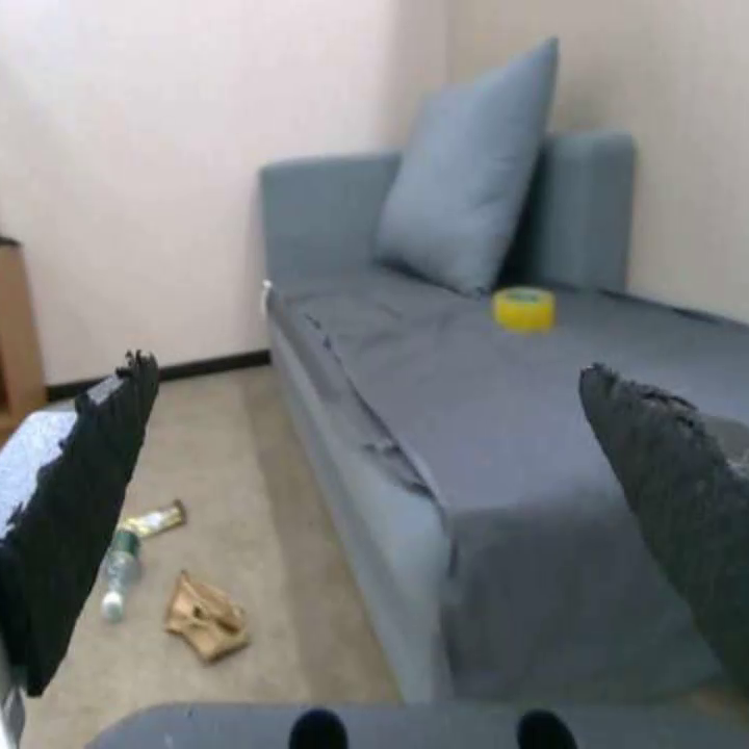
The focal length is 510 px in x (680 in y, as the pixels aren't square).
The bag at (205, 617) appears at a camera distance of 86cm.
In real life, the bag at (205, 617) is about 15cm long.
